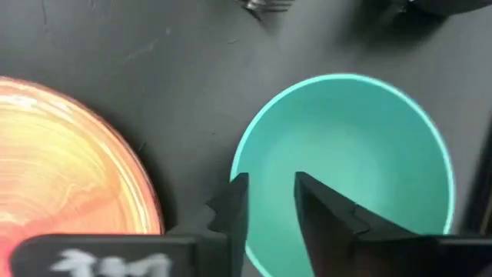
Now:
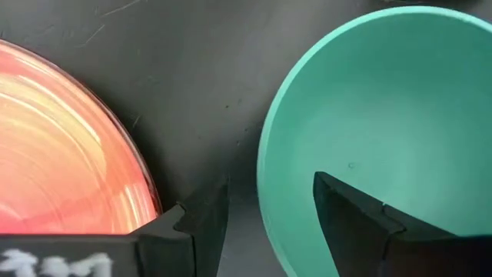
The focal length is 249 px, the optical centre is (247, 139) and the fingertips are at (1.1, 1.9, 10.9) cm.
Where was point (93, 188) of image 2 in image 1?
[106, 195]
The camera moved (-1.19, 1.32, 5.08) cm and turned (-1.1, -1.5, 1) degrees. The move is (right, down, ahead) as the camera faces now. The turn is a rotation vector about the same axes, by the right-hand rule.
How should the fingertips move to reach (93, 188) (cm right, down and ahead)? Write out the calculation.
Match in image 1: (106, 195)
Lens distortion: small
Without the rotation = (106, 195) rotated by (1.1, 1.5, -1) degrees = (116, 192)
Disparity in x = 116 − 93 = 23 px
Pixels from centre = 116 − 247 = -131 px
Depth = (focal length × move right − pixels from centre × move ahead) / disparity = (249 × (-1.19) − (-131) × 5.08) / 23 = (-296.31 − (-665.48)) / 23 = 369.17 / 23 = 16.1 cm
Right of the camera = (x − centre x) × depth / focal length = (93 − 247) × 16.1 / 249 = -10.0 cm
Down from the camera = (y − centre y) × depth / focal length = (188 − 139) × 16.1 / 249 = 3.2 cm
From the fingertips = (right, down, depth) − fingertips = (-10.0, 3.2, 16.1) − (1.1, 1.9, 10.9) = (-11.1, 1.3, 5.2) cm
Would closing now pinch that exact spot? no
